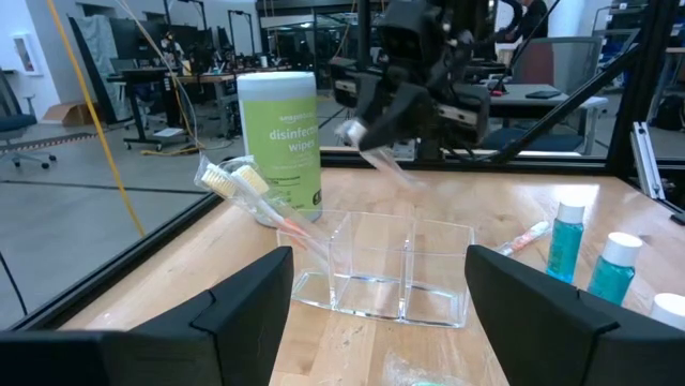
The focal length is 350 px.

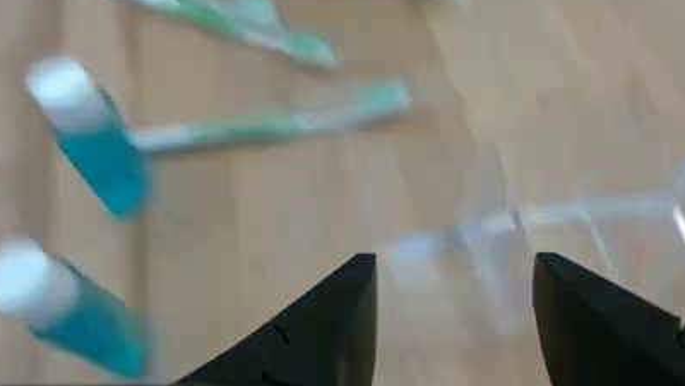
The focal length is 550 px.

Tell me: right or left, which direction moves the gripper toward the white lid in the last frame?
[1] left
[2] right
1

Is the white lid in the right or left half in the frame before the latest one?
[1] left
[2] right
2

